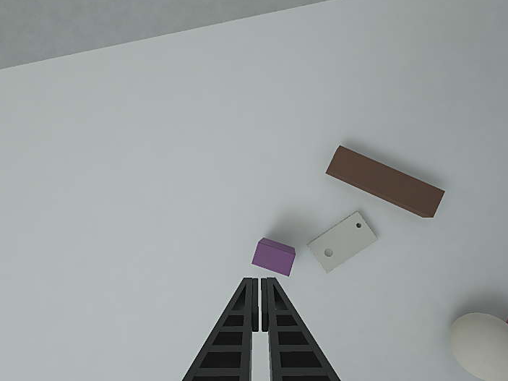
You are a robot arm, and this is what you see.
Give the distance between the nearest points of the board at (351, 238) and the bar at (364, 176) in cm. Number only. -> 2.4
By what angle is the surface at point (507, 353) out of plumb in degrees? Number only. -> 79
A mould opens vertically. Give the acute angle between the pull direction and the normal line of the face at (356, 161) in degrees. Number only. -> 0
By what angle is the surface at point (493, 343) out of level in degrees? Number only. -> 30
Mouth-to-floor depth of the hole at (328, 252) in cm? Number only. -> 0.4
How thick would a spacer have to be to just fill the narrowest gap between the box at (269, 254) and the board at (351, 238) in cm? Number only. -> 1.4
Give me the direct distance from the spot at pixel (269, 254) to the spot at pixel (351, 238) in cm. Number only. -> 10.0
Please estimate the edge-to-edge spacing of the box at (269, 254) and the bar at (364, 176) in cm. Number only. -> 9.0
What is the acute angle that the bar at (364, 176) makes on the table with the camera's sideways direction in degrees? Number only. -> 26
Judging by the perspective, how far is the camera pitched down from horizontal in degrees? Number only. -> 82
